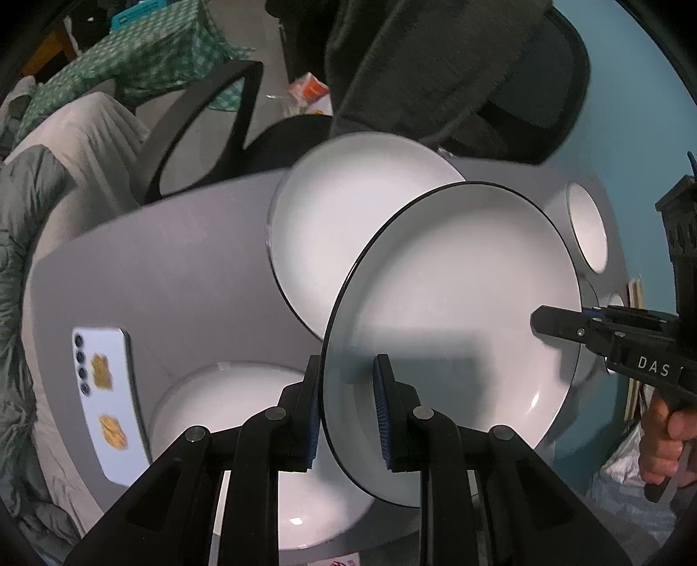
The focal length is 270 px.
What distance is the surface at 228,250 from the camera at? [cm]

18.3 centimeters

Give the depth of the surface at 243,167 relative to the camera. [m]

0.399 meters

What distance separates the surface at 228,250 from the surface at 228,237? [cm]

1.1 centimeters

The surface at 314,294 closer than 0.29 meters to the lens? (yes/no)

Yes

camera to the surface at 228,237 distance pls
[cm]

18.3 centimeters

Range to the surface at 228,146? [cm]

39.0 centimeters

